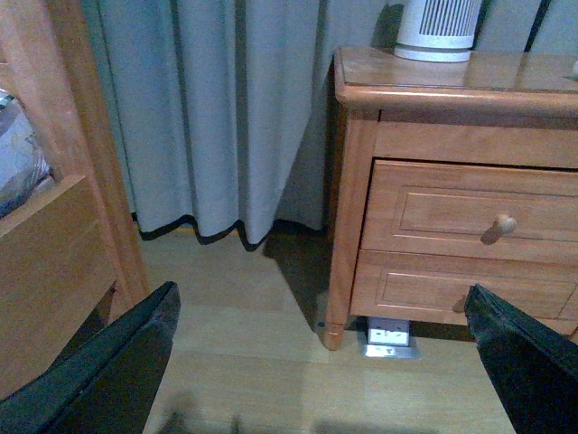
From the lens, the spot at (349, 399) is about 61.8 centimetres away.
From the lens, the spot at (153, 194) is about 90.4 centimetres away.
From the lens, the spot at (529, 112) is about 41.6 centimetres away.
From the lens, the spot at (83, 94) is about 42.1 centimetres away.
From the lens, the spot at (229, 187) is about 89.9 centimetres away.
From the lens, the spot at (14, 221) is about 34.6 centimetres away.
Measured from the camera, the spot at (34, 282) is 36.3 centimetres away.
